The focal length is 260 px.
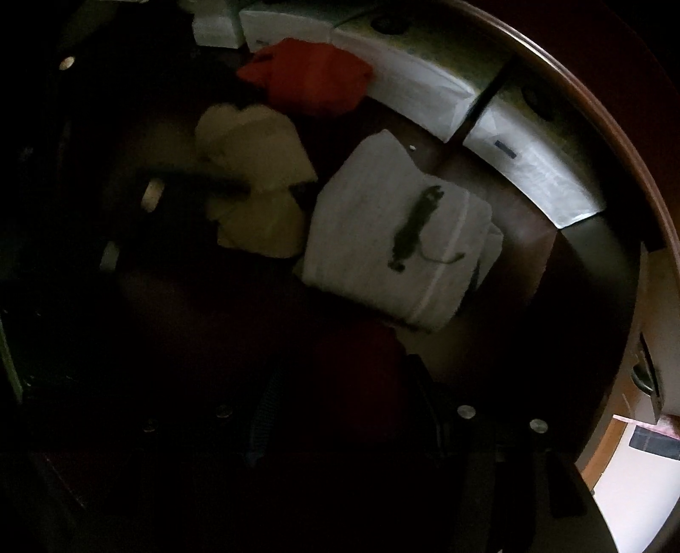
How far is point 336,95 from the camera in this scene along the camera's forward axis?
100 millimetres

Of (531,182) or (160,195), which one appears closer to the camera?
(160,195)

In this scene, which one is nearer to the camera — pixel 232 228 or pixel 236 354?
pixel 232 228

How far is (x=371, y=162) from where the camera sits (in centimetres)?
9.2

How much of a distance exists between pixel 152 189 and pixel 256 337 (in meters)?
0.082

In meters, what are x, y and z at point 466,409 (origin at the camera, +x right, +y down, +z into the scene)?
(0.040, 0.038, 0.073)

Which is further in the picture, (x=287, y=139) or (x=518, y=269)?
(x=518, y=269)

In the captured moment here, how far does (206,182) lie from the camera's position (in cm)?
8.0

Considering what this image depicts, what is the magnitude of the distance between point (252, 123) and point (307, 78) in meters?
0.039

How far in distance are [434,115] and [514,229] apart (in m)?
0.084

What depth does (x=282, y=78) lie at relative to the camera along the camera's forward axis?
0.092 m

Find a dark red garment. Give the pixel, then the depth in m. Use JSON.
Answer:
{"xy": [357, 366], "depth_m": 0.094}

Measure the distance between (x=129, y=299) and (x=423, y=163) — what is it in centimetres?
19.1

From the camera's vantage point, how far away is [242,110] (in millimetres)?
85

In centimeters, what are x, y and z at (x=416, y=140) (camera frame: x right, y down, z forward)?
(4.4, -9.2, 13.5)

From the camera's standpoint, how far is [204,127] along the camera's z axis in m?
0.084

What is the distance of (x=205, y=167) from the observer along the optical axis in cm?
8.0

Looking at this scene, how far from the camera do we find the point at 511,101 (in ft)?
0.280
